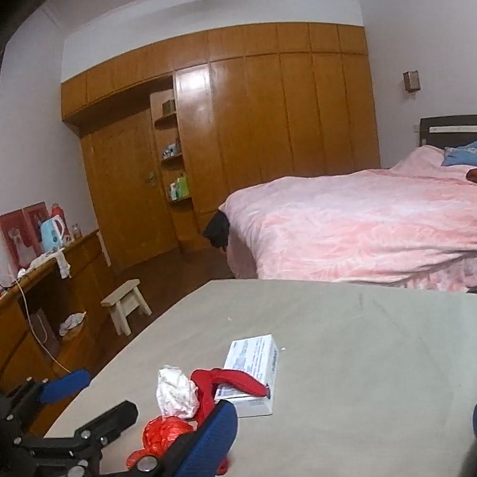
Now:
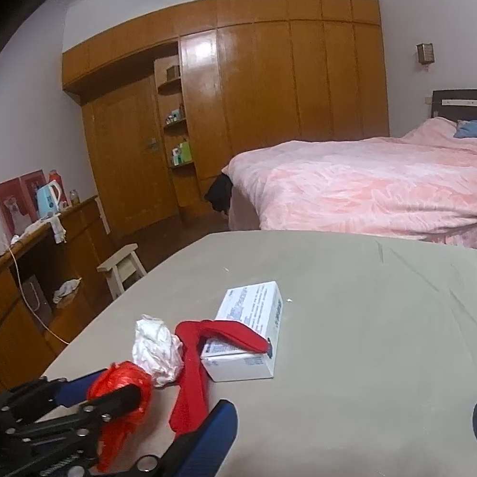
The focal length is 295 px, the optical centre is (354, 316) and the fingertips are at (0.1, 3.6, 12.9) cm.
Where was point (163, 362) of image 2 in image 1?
[184, 403]
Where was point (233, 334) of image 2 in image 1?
[239, 382]
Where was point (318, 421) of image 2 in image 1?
[306, 449]
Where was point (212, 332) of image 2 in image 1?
[222, 380]
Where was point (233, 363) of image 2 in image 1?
[240, 404]
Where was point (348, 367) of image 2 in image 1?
[331, 405]
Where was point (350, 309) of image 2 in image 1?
[334, 356]
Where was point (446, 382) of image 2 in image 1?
[408, 418]
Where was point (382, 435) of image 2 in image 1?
[357, 462]
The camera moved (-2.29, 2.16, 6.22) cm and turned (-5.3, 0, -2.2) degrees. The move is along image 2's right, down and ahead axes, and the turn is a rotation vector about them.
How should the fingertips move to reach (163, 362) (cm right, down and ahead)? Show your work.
Same point in image 1: (184, 403)
Lens distortion: too large to triangulate
Estimated depth ≈ 20.5 cm
Right of the camera ≈ -15.8 cm
Down from the camera ≈ 3.8 cm
Offset = (right, down, depth) - fingertips = (-15.8, 3.8, 20.5) - (0.1, 3.6, 12.9) = (-15.9, 0.2, 7.6) cm
Would the fingertips close on that exact spot? no
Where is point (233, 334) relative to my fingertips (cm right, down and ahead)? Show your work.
Same point in image 1: (239, 382)
Lens distortion: too large to triangulate
Estimated depth ≈ 21.0 cm
Right of the camera ≈ -9.2 cm
Down from the camera ≈ 1.3 cm
Offset = (right, down, depth) - fingertips = (-9.2, 1.3, 21.0) - (0.1, 3.6, 12.9) = (-9.3, -2.3, 8.1) cm
Would the fingertips close on that exact spot? no
